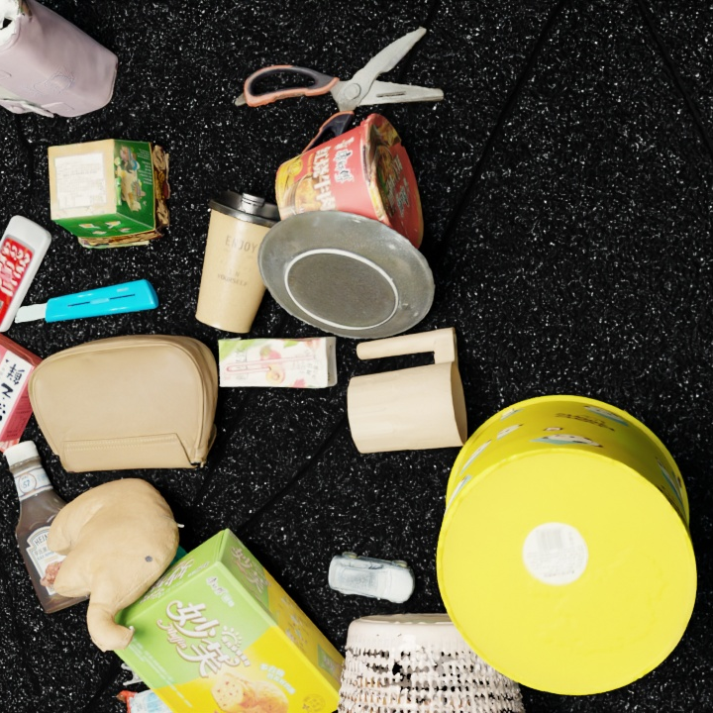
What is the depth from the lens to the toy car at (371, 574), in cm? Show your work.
Edges: (328, 570), (414, 584)
True size across the view ~ 9.1 cm
Size in the image = sqrt((414 - 328)**2 + (584 - 570)**2) = 87 px
Focal length ~ 910 px
Distance = focal length * true size / size in the image = 910 * 9.1 / 87 = 95.2 cm
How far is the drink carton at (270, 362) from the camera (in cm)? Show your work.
Edges: (218, 365), (335, 362)
True size across the view ~ 12.5 cm
Size in the image = sqrt((335 - 218)**2 + (365 - 362)**2) = 117 px
Distance = focal length * true size / size in the image = 910 * 12.5 / 117 = 97.2 cm
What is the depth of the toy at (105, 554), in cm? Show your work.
Edges: (115, 480), (114, 650)
True size across the view ~ 17.6 cm
Size in the image = sqrt((115 - 114)**2 + (650 - 480)**2) = 170 px
Distance = focal length * true size / size in the image = 910 * 17.6 / 170 = 94.2 cm
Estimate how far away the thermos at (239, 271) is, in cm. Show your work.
Edges: (247, 193), (227, 331)
True size across the view ~ 14.7 cm
Size in the image = sqrt((247 - 227)**2 + (331 - 193)**2) = 139 px
Distance = focal length * true size / size in the image = 910 * 14.7 / 139 = 96.2 cm
